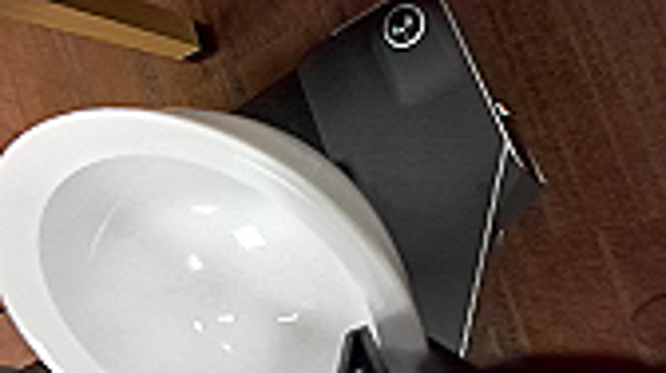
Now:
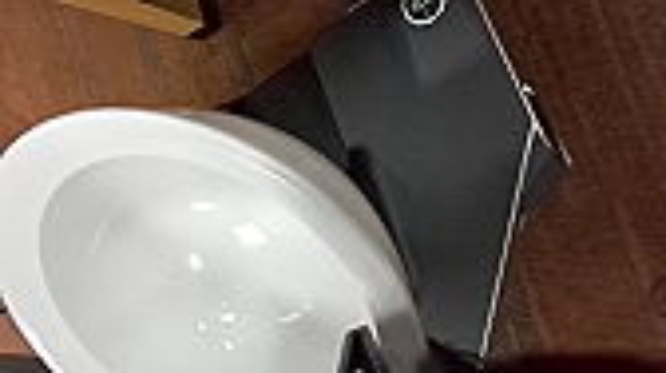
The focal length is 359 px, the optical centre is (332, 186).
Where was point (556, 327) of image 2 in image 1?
[543, 352]
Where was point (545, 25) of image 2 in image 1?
[528, 62]
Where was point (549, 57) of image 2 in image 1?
[531, 91]
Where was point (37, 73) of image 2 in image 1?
[31, 88]
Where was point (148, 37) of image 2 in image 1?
[144, 60]
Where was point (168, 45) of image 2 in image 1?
[164, 67]
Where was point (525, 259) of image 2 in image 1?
[511, 285]
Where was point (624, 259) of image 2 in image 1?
[607, 287]
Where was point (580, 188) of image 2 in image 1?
[564, 216]
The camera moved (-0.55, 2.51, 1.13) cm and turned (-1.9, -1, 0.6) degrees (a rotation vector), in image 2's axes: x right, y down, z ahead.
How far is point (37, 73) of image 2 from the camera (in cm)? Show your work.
Same point in image 1: (31, 88)
Lens distortion: small
Without the rotation = (31, 88) rotated by (1.9, 1, -0.6) degrees = (38, 80)
Shift in y = 80 - 73 = 7 px, too small to triangulate
Depth by eye ≈ 136.5 cm
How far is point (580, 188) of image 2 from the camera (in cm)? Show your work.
Same point in image 1: (564, 216)
Lens distortion: small
Without the rotation = (564, 216) rotated by (1.9, 1, -0.6) degrees = (573, 202)
Shift in y = 202 - 188 = 14 px
Pixels from centre = 202 - 186 = 16 px
Depth = (focal length × move down - pixels from centre × move ahead) / shift = (359 × 2.51 - 16 × 1.13) / 14 = (901.09 - 18.08) / 14 = 883.01 / 14 = 63.1 cm
